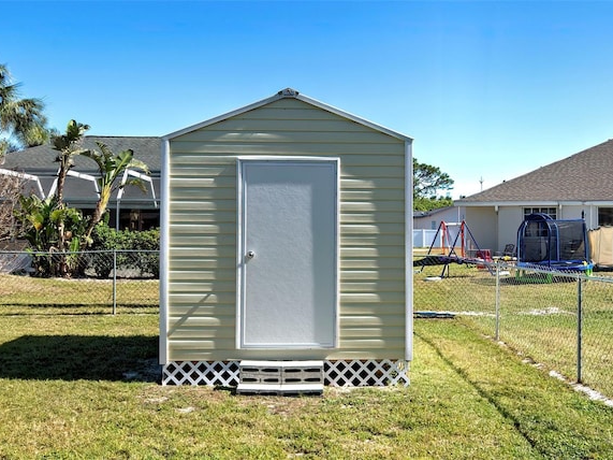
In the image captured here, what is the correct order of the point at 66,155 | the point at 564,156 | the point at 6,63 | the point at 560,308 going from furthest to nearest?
the point at 564,156
the point at 6,63
the point at 66,155
the point at 560,308

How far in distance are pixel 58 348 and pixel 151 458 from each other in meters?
4.05

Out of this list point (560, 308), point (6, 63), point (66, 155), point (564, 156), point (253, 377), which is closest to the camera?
point (253, 377)

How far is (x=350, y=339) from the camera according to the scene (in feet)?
18.1

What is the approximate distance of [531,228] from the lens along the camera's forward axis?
1776cm

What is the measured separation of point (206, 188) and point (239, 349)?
5.58ft

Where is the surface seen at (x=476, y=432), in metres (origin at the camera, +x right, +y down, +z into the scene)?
(1.30, 1.55, 4.05)

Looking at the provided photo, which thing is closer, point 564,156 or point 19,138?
point 19,138

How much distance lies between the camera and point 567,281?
14598 mm

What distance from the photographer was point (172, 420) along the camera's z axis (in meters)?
4.38

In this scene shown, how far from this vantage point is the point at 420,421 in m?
4.32

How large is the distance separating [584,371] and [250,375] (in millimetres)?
3596

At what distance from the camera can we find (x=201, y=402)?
491 centimetres

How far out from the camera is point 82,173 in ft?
62.3

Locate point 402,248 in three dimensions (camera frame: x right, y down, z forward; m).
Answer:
(1.00, 0.20, 5.57)

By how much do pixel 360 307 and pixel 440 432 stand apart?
5.59ft

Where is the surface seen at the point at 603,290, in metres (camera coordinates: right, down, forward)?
(6.73, 1.37, 11.95)

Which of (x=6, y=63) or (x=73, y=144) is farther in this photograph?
(x=6, y=63)

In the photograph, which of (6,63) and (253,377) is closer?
(253,377)

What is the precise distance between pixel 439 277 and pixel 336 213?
1012 cm

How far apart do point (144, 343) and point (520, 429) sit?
5.17m

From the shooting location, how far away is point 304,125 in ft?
18.4

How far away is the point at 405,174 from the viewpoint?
5577 millimetres
